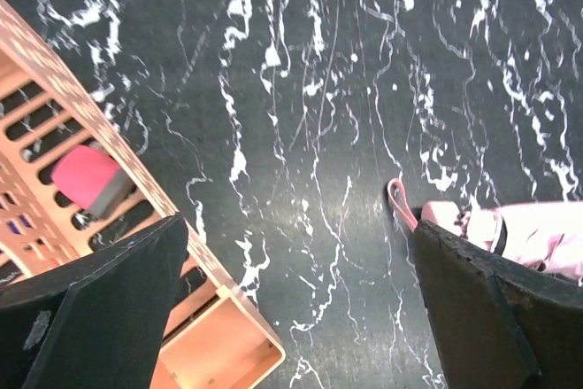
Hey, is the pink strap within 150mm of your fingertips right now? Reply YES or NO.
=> NO
